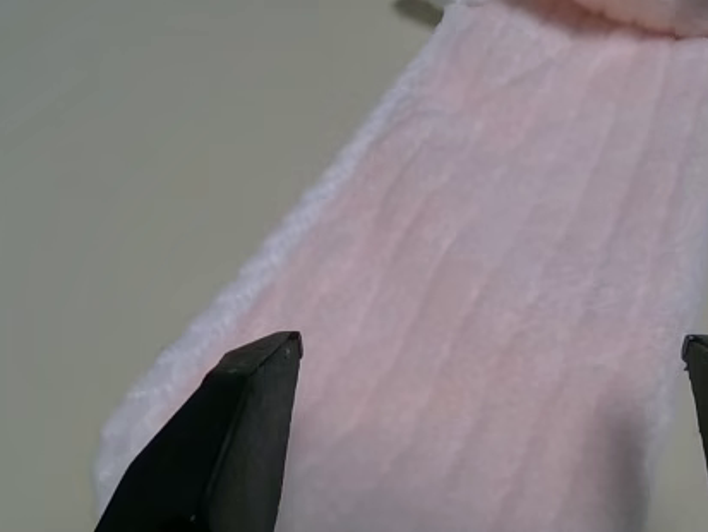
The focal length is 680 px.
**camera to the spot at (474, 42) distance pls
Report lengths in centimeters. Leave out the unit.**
26.7

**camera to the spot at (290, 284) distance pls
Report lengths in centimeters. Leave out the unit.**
20.5

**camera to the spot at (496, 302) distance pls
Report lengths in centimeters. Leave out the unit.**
18.5

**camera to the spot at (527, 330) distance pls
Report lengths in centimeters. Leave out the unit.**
17.9

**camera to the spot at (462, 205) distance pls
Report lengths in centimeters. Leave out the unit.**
21.4

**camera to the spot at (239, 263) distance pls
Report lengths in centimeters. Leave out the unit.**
21.5

